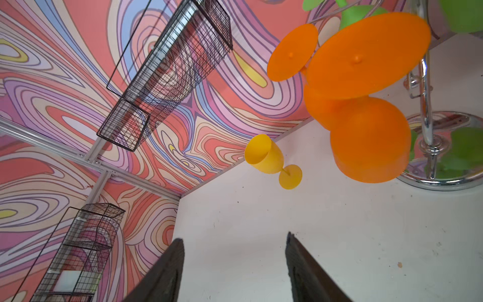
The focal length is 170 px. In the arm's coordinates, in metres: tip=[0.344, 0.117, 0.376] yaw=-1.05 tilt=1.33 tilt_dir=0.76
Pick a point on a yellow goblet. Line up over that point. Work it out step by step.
Yellow goblet: at (264, 160)
Spot straight below the gripper: (377, 297)
Error right in the picture ≈ -0.076 m
Error up in the picture ≈ 0.227 m
Picture right, in the arm's axes = (cos(yaw), sin(yaw)) = (cos(-1.05), sin(-1.05)) = (0.498, -0.867)
Picture up, in the arm's axes = (-sin(yaw), cos(yaw)) = (0.867, 0.498)
Move = error right * picture right + error up * picture up = -0.076 * (0.498, -0.867) + 0.227 * (0.867, 0.498) = (0.159, 0.179) m
Target = tip + move = (0.344, 0.117) + (0.159, 0.179) = (0.503, 0.296) m
Length of the move = sqrt(0.159^2 + 0.179^2) = 0.239 m
Lined up already (within 0.02 m)? 0.239 >= 0.02, so no
